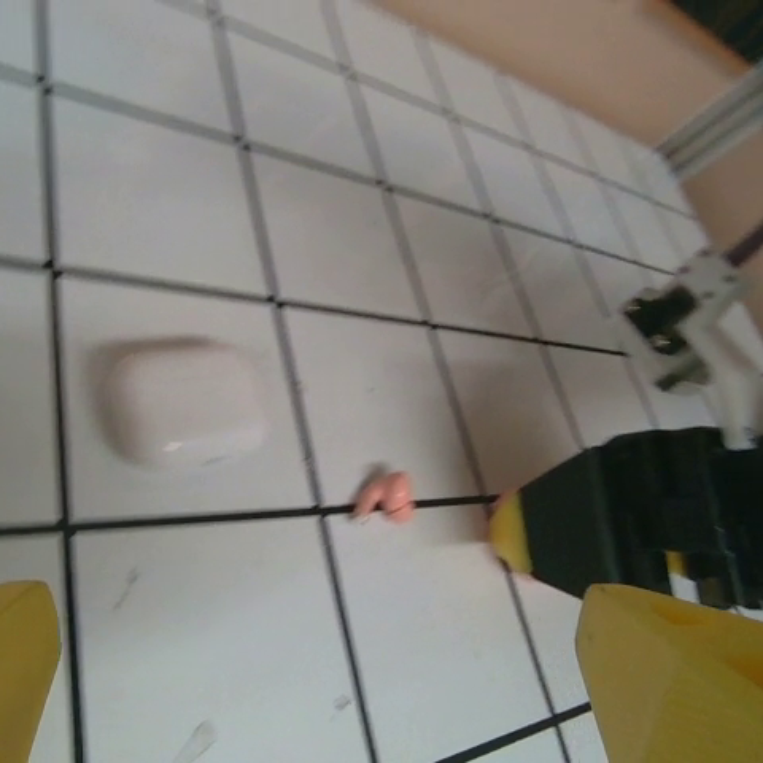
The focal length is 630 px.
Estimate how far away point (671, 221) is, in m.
0.65
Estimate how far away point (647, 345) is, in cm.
25.4
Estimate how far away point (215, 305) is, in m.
0.28
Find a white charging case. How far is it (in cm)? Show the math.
Location: (186, 396)
Endpoints: (111, 414), (260, 391)
Size in the image = √((260 - 111)² + (414 - 391)²) = 151 px
True size ≈ 5.6 cm
Depth = focal length · true size / size in the image = 630 · 5.6 / 151 = 23.4 cm
